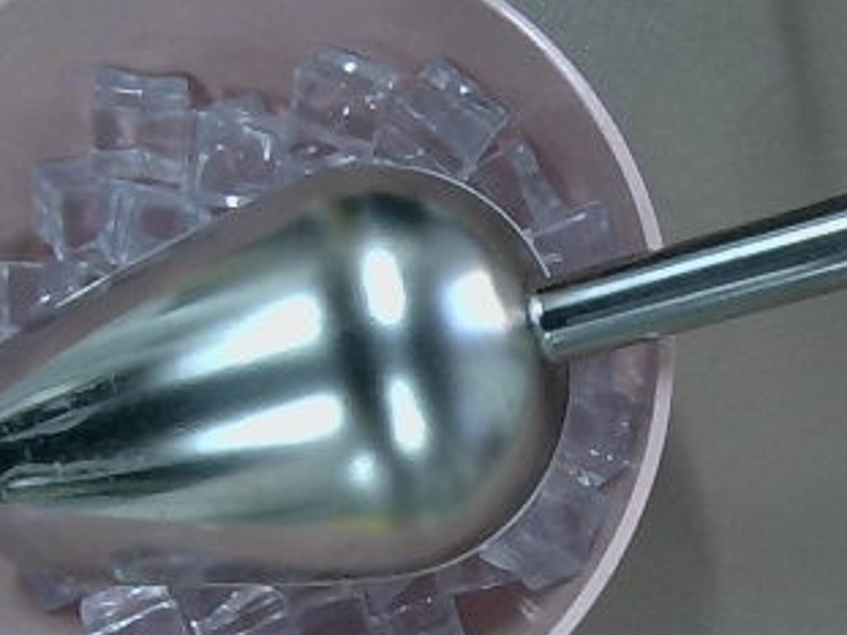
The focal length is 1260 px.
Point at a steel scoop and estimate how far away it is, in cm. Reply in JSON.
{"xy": [260, 388], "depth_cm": 27.2}
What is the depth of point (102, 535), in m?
0.296
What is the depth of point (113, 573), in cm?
30.7
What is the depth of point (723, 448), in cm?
37.4
